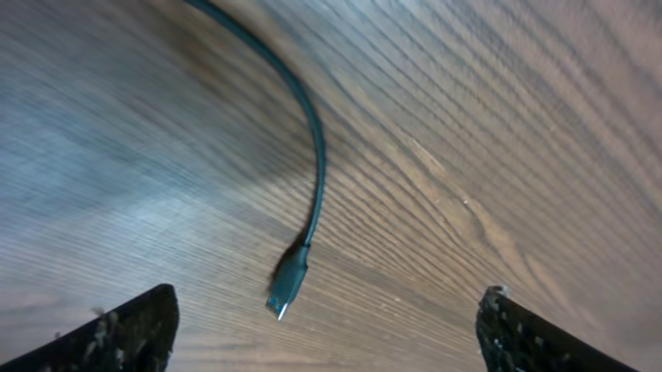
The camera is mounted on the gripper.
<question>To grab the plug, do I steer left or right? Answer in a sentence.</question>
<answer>For alignment with the plug, the direction of travel is left.</answer>
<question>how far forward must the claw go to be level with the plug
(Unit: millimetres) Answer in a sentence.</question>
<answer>Measured along the approach axis, the fingertips are short of the plug by 69 millimetres.</answer>
